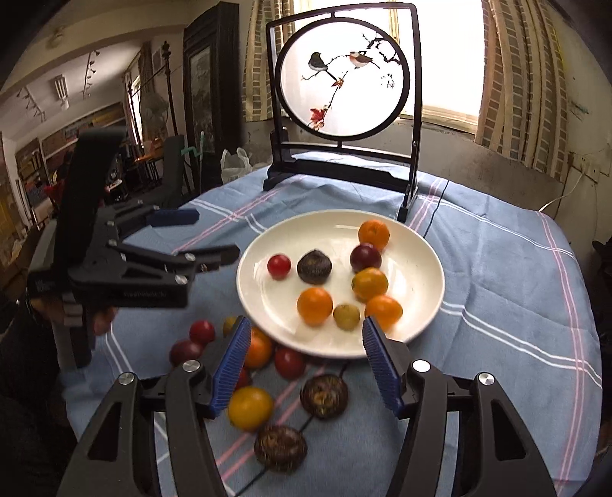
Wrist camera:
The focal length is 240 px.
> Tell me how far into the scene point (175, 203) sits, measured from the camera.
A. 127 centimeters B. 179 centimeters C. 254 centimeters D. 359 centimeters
B
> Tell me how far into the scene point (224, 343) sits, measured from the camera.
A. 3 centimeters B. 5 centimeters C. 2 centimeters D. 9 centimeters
D
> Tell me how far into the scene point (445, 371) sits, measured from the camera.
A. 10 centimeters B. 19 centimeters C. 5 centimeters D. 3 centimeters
B
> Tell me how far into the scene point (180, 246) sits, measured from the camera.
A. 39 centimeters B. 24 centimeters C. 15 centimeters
A
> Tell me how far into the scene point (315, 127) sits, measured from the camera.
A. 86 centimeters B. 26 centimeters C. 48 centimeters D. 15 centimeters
C
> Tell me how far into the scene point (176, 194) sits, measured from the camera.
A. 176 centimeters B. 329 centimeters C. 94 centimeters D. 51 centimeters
A
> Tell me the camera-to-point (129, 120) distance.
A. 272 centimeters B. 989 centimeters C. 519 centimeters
A
